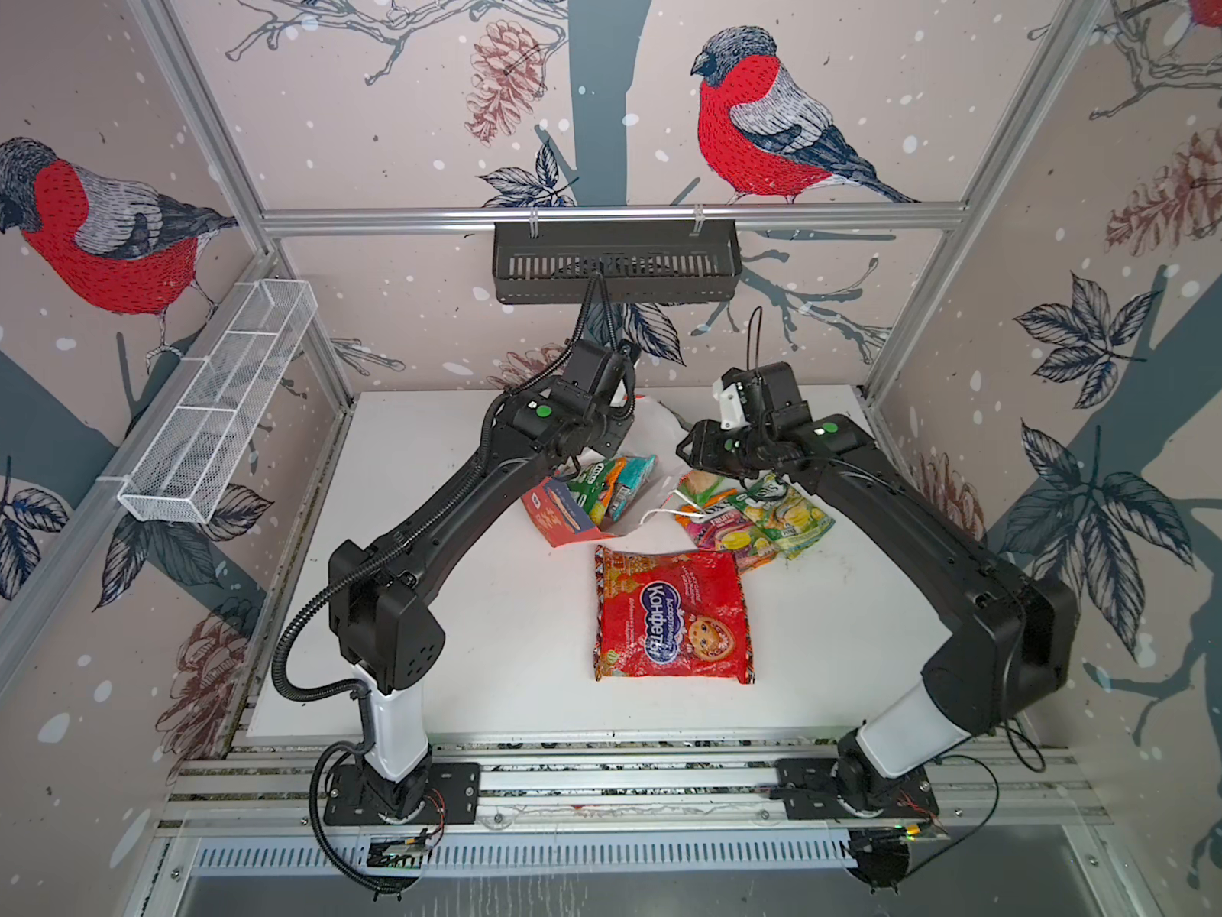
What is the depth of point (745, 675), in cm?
80.7
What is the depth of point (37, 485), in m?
0.588
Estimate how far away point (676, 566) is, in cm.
91.5
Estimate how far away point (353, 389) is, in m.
1.269
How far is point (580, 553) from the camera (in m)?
0.976
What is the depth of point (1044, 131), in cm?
81.7
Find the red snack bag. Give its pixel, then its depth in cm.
(677, 613), 85.3 cm
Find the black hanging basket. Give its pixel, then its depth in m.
(527, 267), 0.954 m
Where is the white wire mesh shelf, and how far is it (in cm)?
(182, 470), 71.8 cm
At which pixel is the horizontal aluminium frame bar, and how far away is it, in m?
(271, 219), 0.943 m
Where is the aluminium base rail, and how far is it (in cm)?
(538, 789), 76.3 cm
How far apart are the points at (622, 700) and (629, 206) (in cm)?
80.4
